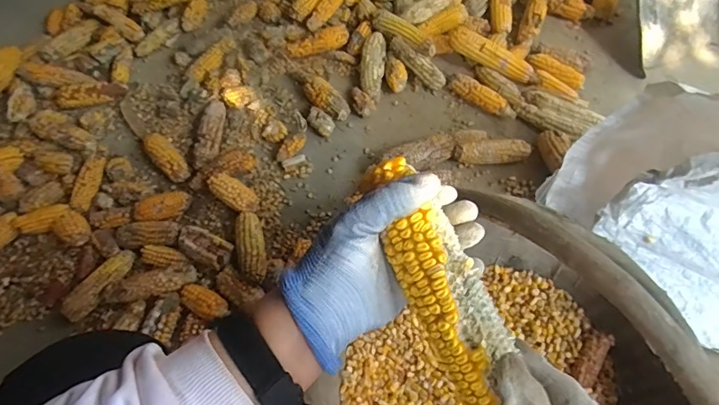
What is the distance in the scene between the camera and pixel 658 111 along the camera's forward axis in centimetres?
67.3

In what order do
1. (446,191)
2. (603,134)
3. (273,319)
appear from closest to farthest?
(273,319)
(446,191)
(603,134)

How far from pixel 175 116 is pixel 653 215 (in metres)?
0.889

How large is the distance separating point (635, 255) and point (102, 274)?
819 millimetres

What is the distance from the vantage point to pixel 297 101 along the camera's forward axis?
0.976 meters

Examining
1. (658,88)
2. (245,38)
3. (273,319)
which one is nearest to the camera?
(273,319)

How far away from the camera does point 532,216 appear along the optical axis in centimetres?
35.8

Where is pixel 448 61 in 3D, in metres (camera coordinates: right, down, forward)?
(0.190, -0.300, 0.999)

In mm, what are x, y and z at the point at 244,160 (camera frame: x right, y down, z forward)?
(-210, -78, 861)

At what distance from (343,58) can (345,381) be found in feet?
2.185

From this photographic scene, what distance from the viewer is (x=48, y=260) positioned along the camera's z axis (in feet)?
2.716

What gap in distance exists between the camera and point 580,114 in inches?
34.54

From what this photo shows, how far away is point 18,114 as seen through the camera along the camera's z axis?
1.005 m

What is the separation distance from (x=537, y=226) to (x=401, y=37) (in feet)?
2.314

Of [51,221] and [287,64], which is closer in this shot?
[51,221]

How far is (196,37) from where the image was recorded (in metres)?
1.103

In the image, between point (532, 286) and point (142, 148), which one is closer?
point (532, 286)

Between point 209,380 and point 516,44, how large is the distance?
0.962m

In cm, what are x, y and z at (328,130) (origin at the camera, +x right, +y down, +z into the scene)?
(-6.1, -14.0, 91.4)

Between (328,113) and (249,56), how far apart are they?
0.251 meters

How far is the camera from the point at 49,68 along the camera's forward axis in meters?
1.037

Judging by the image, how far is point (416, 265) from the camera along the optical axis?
0.981 ft

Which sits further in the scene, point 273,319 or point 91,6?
point 91,6
